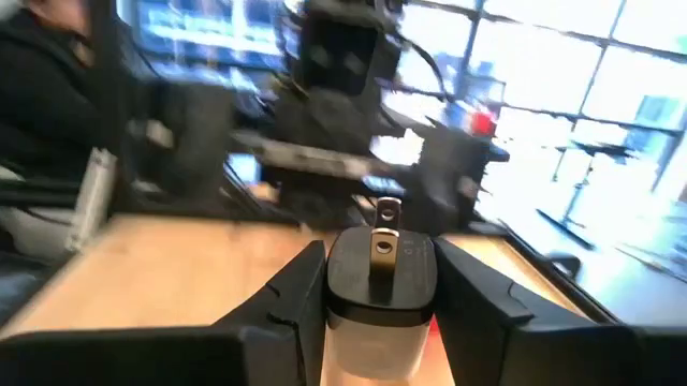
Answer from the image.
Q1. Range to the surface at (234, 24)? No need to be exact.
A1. 293 cm

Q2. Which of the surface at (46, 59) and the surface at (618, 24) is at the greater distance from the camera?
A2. the surface at (618, 24)

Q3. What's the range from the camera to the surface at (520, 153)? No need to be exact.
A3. 371 cm

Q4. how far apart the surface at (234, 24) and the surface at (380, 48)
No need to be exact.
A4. 321 cm

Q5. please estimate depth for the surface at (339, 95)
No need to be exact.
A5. 20 cm

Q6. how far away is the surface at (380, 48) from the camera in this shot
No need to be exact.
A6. 20 cm

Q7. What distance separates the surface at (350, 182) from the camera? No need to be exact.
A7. 20 cm

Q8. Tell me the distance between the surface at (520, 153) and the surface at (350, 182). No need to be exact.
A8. 396 cm

